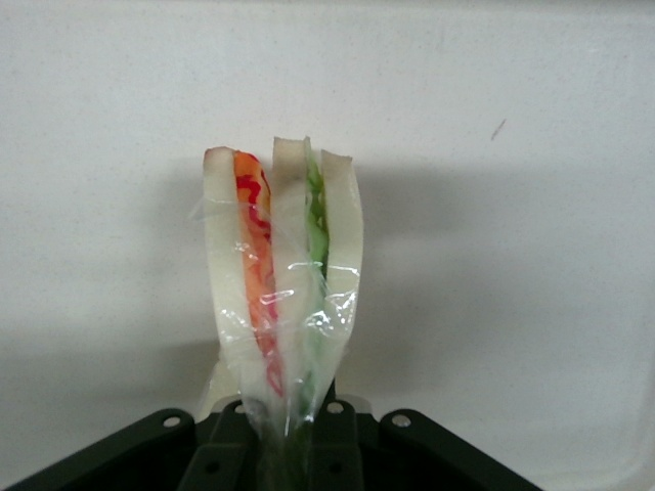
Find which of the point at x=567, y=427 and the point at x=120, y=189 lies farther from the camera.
The point at x=567, y=427
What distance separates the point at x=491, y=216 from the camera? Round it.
18cm
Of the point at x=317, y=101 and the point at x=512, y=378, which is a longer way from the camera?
The point at x=512, y=378
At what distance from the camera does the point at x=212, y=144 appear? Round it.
16cm
